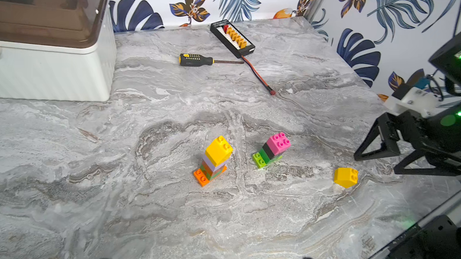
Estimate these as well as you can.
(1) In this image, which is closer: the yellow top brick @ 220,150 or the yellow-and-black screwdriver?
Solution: The yellow top brick
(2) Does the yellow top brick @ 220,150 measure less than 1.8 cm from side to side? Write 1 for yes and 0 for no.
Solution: 0
